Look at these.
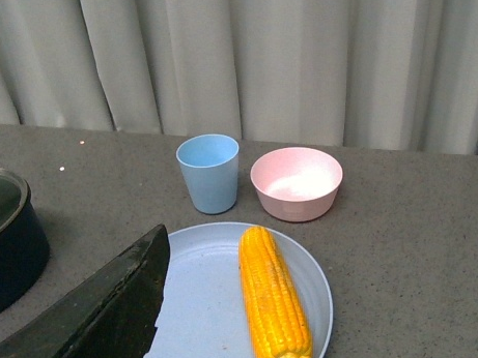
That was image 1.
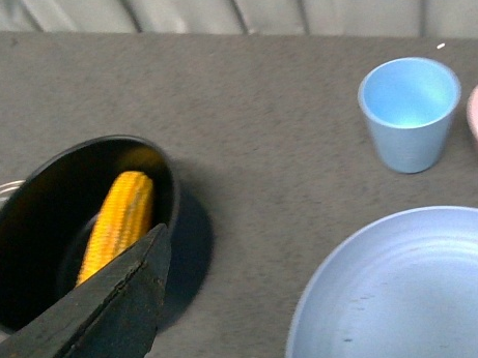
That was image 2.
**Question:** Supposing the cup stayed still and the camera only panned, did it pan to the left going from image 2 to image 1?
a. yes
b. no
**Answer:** b

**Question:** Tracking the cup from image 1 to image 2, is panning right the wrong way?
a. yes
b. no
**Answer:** b

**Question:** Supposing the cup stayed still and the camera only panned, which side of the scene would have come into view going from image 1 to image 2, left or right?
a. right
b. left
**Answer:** b

